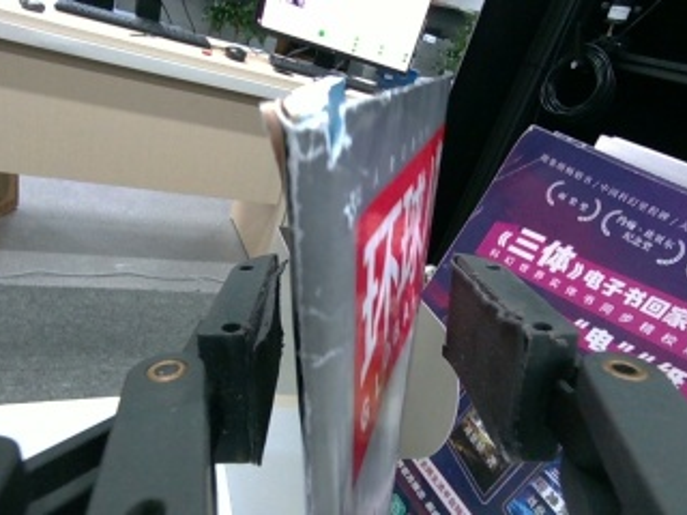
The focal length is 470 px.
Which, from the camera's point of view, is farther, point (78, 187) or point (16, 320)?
point (78, 187)

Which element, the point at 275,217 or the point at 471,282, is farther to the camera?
the point at 275,217

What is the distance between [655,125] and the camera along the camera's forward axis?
1066 mm

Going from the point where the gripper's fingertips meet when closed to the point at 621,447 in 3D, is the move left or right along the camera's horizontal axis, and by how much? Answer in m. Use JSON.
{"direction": "right", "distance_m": 0.027}

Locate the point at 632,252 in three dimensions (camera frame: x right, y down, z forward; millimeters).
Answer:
(143, -3, 234)

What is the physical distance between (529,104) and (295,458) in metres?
1.238

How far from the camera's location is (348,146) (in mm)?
43

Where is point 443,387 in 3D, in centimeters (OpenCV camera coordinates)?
(5.0, 6.5, 23.6)

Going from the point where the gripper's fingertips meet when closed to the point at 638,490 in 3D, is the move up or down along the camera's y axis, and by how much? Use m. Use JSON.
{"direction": "down", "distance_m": 0.017}

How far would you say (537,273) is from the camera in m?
0.263

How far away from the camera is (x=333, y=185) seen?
4.2 cm

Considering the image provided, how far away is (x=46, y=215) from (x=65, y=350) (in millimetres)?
753

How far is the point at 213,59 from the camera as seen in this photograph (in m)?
1.347

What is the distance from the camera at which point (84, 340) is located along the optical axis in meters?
1.259

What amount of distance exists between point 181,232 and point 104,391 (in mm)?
913

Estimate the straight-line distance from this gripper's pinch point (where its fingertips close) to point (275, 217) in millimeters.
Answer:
1591

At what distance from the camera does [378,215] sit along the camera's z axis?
0.074 meters

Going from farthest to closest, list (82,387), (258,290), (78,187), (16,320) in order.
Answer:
(78,187) → (16,320) → (82,387) → (258,290)

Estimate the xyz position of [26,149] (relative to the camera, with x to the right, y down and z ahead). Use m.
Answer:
(-0.855, -0.293, 1.220)

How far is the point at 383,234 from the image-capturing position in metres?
0.080

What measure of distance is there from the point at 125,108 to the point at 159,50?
183 millimetres

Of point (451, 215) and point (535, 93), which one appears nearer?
point (535, 93)

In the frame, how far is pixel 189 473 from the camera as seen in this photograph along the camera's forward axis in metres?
0.050

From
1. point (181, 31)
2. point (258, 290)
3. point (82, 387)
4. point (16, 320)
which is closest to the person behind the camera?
point (258, 290)

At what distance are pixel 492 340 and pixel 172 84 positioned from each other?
1.375 metres

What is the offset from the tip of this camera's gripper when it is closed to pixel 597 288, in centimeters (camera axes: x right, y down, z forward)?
(12.4, 0.8, 12.8)

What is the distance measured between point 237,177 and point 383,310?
1.495 meters
